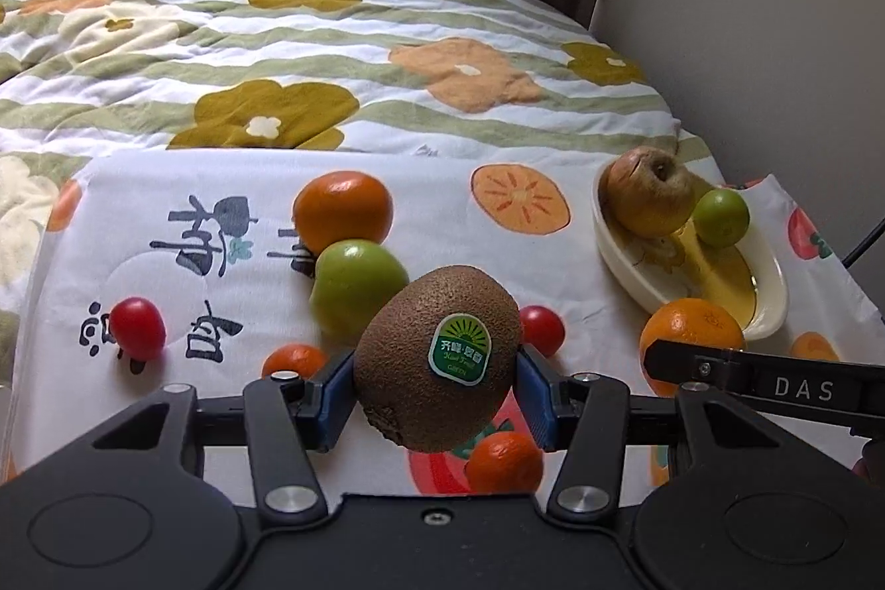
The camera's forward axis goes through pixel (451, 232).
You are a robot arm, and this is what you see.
Give the brown kiwi's coordinates in the camera frame, in cm, with axes x right, y down, z forward. -> (-0.4, 4.5, 12.9)
Roughly where is the green apple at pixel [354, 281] relative to the camera, in cm? Use x right, y down, z forward for the axes and give x, y, z. -> (-4.2, 1.8, 24.9)
